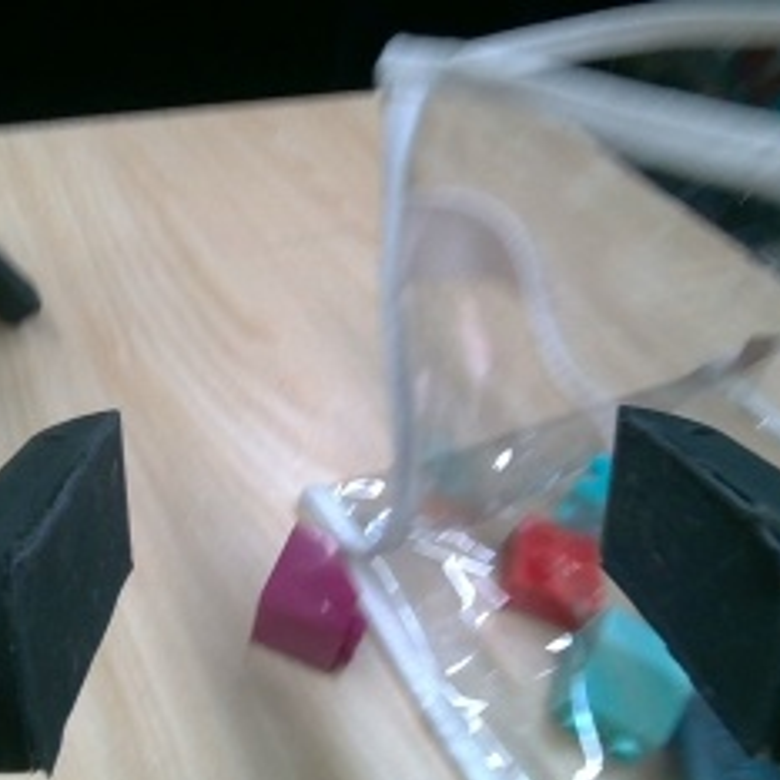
1. For my lab report, what is the width of the magenta block near [309, 624]? Report lengths in cm.
3.2
